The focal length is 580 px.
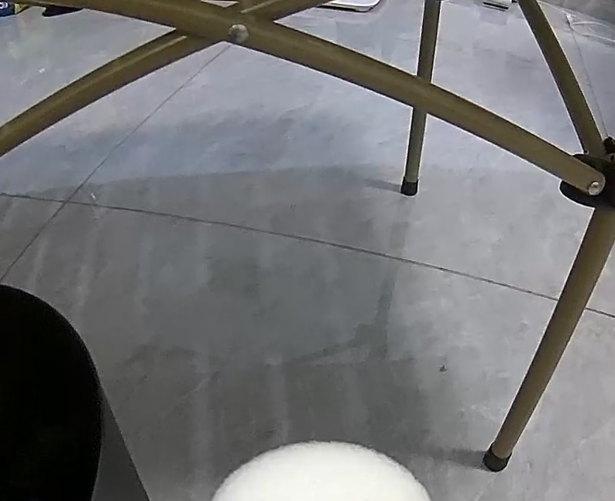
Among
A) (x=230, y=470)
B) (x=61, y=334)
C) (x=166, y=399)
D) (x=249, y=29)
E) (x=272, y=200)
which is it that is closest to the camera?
(x=249, y=29)

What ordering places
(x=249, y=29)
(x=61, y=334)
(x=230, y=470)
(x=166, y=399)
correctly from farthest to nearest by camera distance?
(x=166, y=399), (x=230, y=470), (x=61, y=334), (x=249, y=29)

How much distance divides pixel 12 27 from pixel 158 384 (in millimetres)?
1541

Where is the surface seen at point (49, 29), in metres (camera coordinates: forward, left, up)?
(1.474, 0.726, 0.679)

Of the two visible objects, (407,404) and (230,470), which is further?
(407,404)

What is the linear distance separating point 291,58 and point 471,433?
0.412 metres

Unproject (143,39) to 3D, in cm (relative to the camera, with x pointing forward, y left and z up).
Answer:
(131.9, 39.3, 53.7)

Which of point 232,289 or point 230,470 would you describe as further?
point 232,289

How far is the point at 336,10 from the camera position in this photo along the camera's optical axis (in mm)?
1481

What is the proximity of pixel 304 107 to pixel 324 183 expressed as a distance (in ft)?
0.803

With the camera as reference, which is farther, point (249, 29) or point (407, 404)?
point (407, 404)

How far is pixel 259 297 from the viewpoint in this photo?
0.645 metres

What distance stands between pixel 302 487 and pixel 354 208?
0.668 metres

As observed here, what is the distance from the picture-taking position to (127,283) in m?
0.662

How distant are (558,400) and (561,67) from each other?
1.177 ft

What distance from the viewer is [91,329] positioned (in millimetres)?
606

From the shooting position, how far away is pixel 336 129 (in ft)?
3.082

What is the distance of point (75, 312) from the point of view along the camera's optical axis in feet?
2.054

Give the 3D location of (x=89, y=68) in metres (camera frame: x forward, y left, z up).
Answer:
(1.193, 0.479, 0.431)

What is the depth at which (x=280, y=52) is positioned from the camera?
0.232 metres

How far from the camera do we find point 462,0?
166.4 cm

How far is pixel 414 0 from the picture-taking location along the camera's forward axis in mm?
1611

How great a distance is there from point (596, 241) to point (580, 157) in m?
0.056
